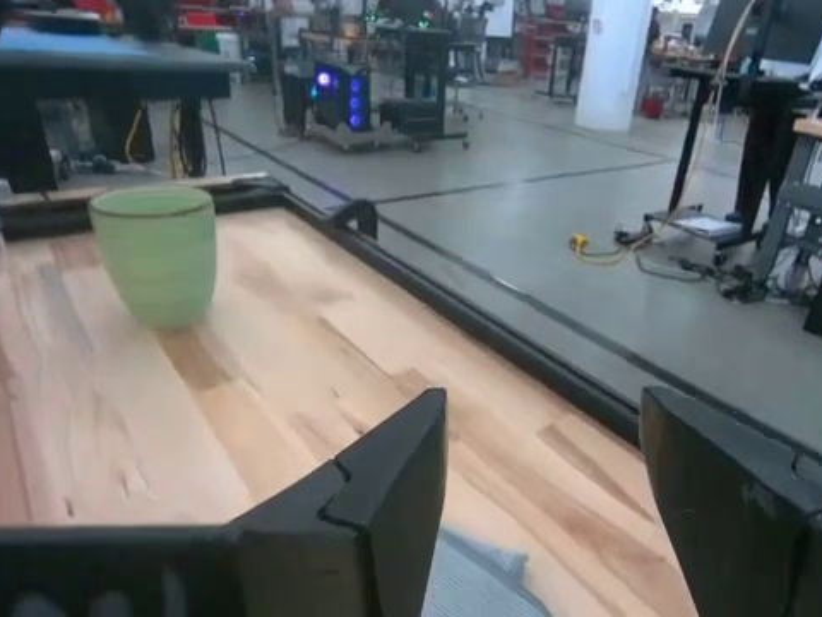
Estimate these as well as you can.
Prompt: How far are you from the green mug? Measure from the fingertips.
Response: 418 millimetres

Prompt: How far must the arm move sideways so the gripper is aligned with the grey cloth at column 476, row 576?
Response: 18 millimetres to the left

Prompt: How far forward along the approach axis does the grey cloth at column 476, row 576 sit relative to the gripper's fingertips?
Response: 111 millimetres

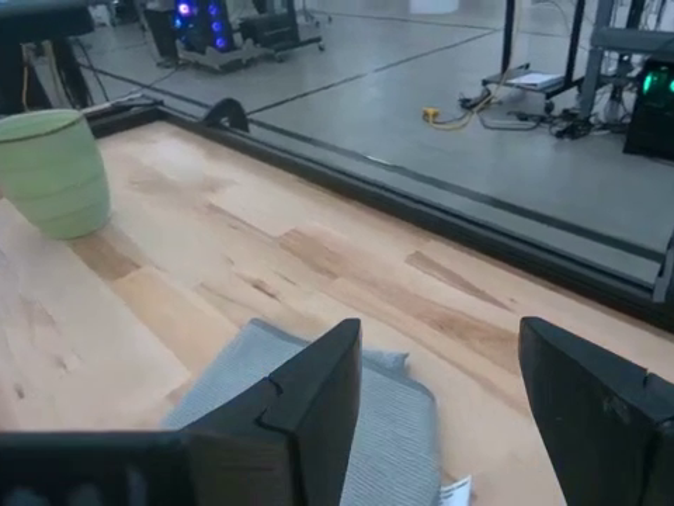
Prompt: How far are you from the grey cloth at column 393, row 457? Measure from the fingertips.
Response: 149 millimetres

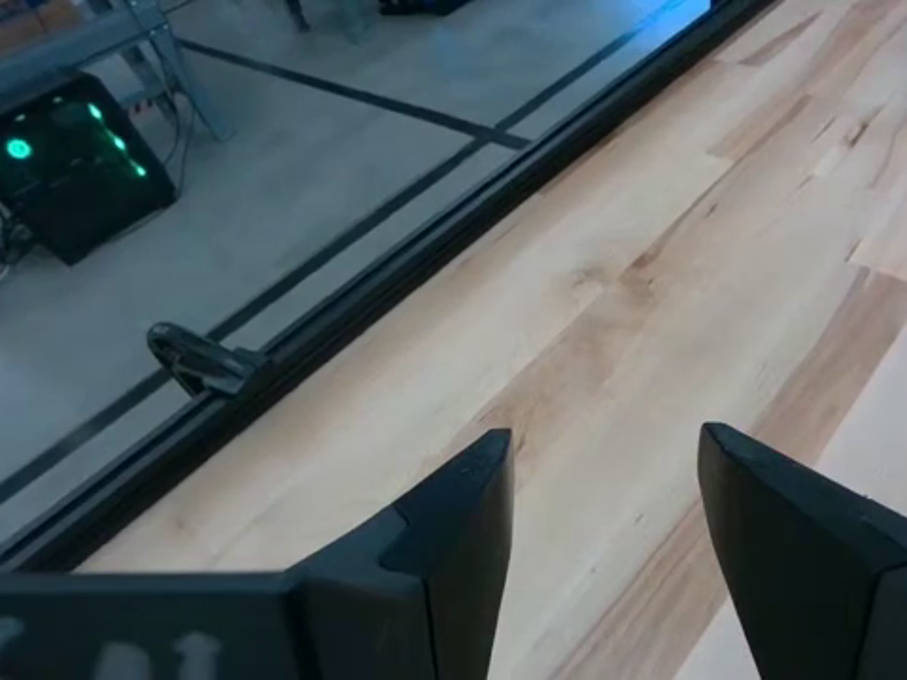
Prompt: How far are you from the black frame rail? Measure from the fingertips.
Response: 276 millimetres

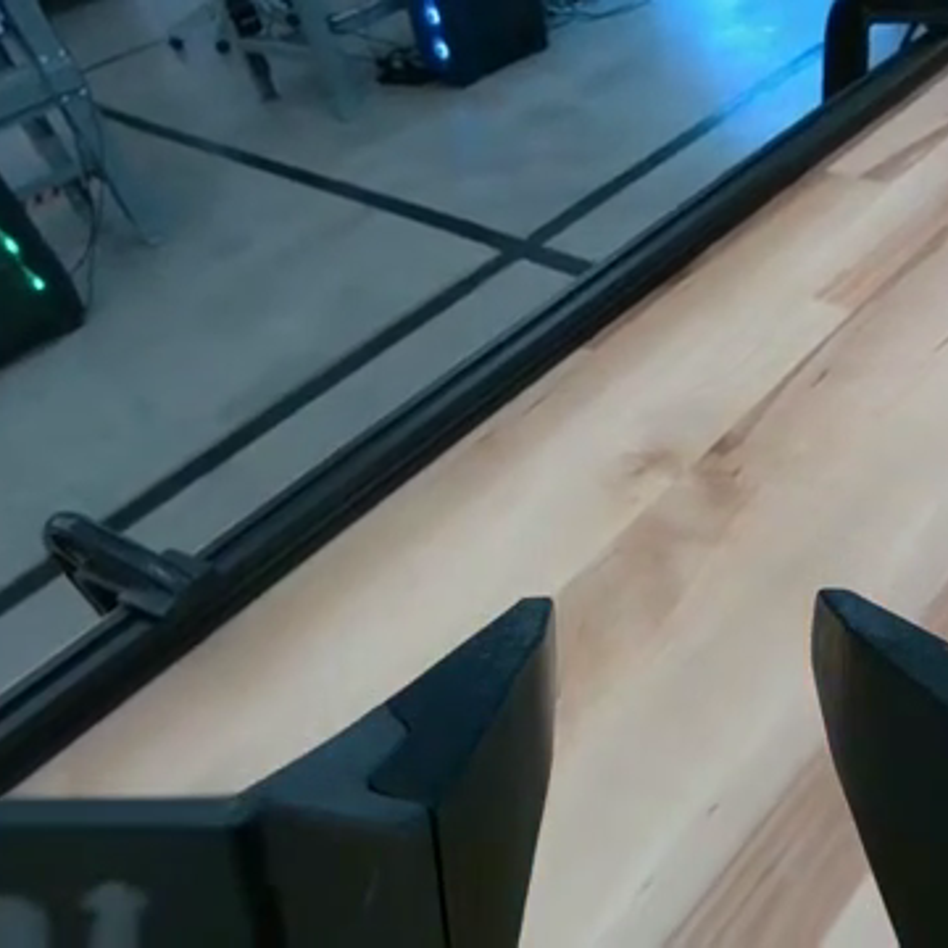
Prompt: How far are you from the black frame rail? Measure from the fingertips.
Response: 271 millimetres

